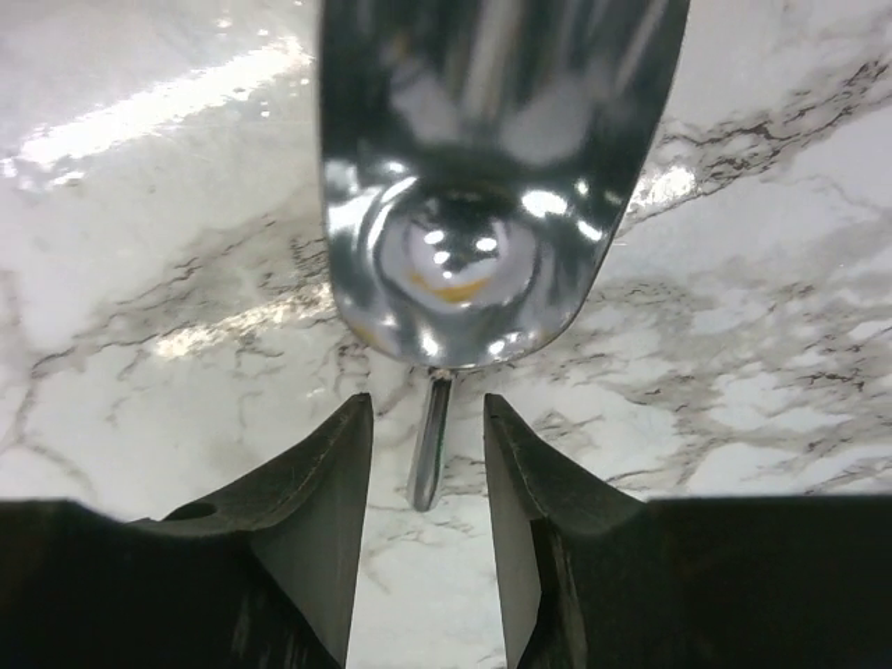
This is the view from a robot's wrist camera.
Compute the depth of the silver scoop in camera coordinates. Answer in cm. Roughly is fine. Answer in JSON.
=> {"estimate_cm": 13}
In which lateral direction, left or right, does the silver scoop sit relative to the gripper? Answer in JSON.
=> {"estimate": "right"}
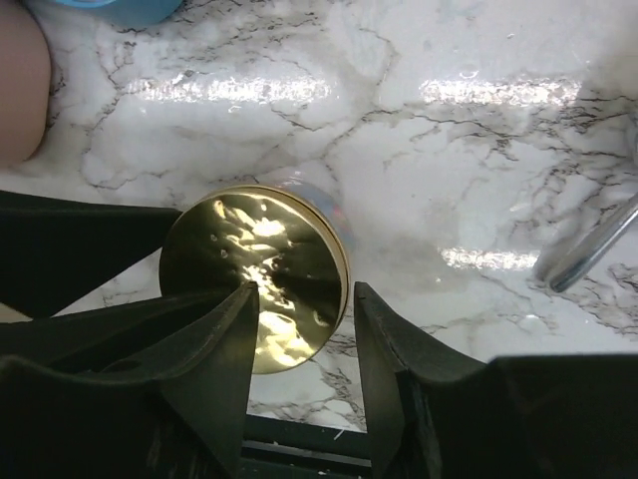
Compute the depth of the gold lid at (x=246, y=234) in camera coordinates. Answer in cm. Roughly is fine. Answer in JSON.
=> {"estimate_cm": 16}
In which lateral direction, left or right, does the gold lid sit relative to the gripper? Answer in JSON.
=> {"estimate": "left"}
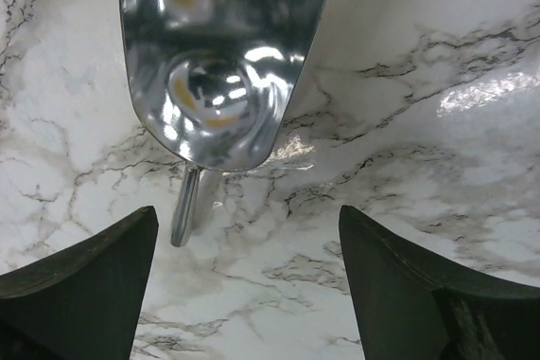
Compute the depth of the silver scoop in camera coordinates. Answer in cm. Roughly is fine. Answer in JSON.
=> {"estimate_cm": 11}
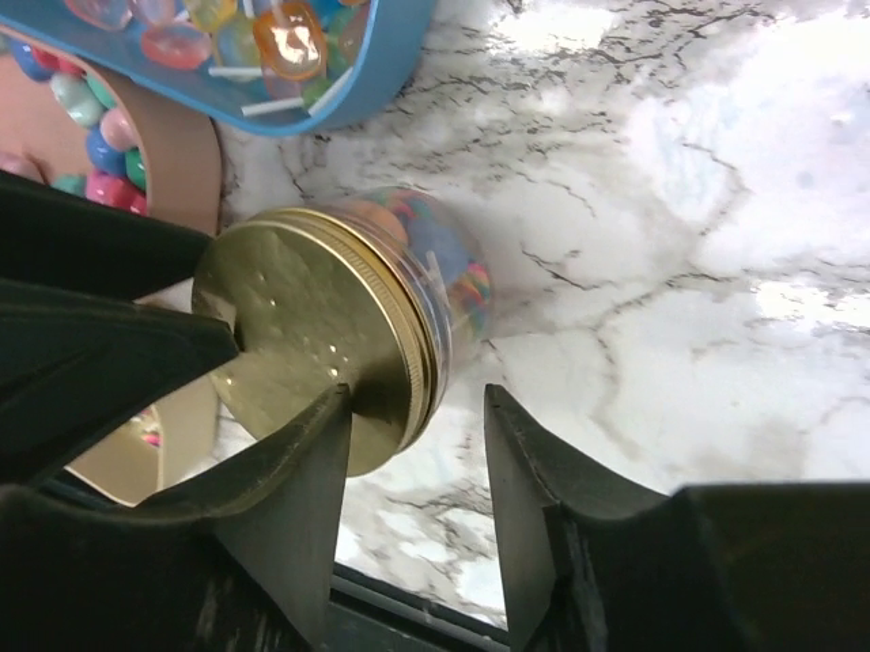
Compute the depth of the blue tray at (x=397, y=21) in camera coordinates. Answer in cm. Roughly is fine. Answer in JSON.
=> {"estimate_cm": 14}
